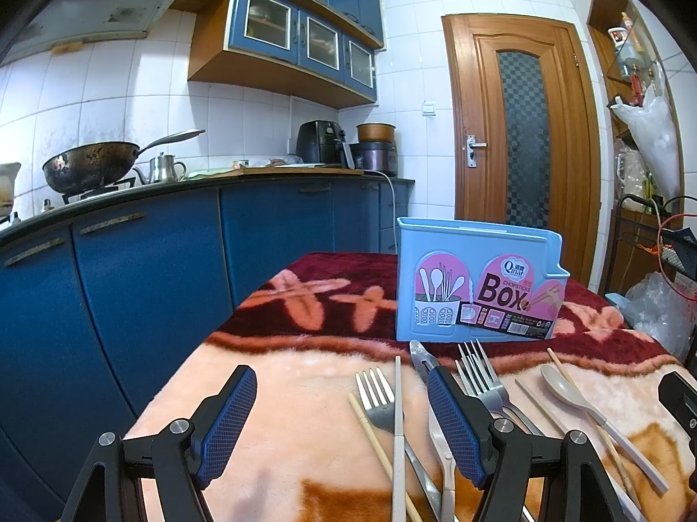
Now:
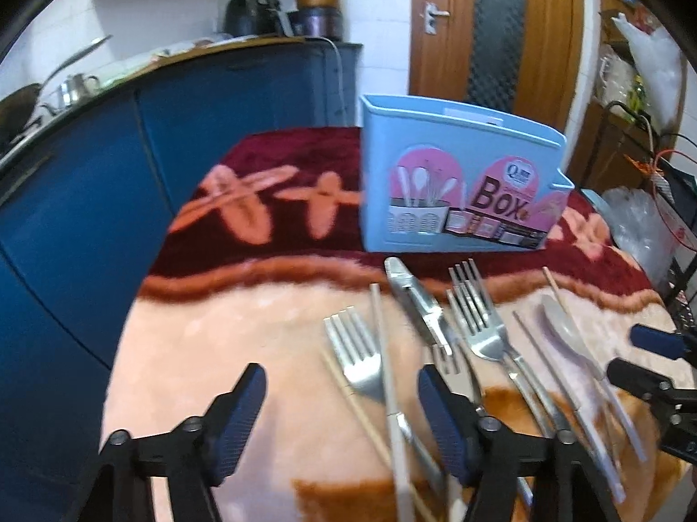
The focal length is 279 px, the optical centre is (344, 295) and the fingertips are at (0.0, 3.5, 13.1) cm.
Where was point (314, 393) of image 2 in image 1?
[336, 421]
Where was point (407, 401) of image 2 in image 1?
[414, 435]
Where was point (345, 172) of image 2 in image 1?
[387, 287]
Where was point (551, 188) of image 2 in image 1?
[546, 277]
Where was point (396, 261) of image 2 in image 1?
[417, 342]
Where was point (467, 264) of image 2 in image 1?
[473, 342]
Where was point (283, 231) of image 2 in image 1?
[333, 323]
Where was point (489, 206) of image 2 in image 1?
[493, 299]
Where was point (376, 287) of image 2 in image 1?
[399, 358]
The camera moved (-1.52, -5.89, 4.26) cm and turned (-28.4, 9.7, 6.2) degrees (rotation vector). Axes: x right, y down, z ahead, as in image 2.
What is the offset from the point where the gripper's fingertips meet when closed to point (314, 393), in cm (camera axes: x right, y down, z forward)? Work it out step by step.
Match in image 1: (336, 421)
Lens distortion: small
With the camera's turn undone = (336, 421) rotated by (28.4, -9.7, -6.2) degrees = (296, 278)
Shift in y = 278 - 393 = -115 px
Pixels from centre = 278 - 295 = -17 px
Depth = (focal length * move down - pixels from centre * move ahead) / shift = (279 * (-5.89) - (-17) * 4.26) / (-115) = (-1643.31 - (-72.42)) / (-115) = -1570.89 / (-115) = 13.7 cm
Right of the camera ≈ -1.6 cm
Down from the camera ≈ 5.0 cm
From the fingertips = (right, down, depth) - fingertips = (-1.6, 5.0, 13.7) - (0.0, 3.5, 13.1) = (-1.6, 1.5, 0.6) cm
Would closing now pinch that exact spot? maybe
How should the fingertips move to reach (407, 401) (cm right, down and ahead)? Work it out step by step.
Match in image 1: (414, 435)
Lens distortion: large, but it has little effect on this depth
With the camera's turn undone = (414, 435) rotated by (28.4, -9.7, -6.2) degrees = (366, 280)
Shift in y = 280 - 401 = -121 px
Pixels from centre = 280 - 295 = -15 px
Depth = (focal length * move down - pixels from centre * move ahead) / shift = (279 * (-5.89) - (-15) * 4.26) / (-121) = (-1643.31 - (-63.9)) / (-121) = -1579.41 / (-121) = 13.1 cm
Right of the camera ≈ 3.1 cm
Down from the camera ≈ 5.3 cm
From the fingertips = (right, down, depth) - fingertips = (3.1, 5.3, 13.1) - (0.0, 3.5, 13.1) = (3.1, 1.8, 0.0) cm
Would closing now pinch that exact spot? maybe
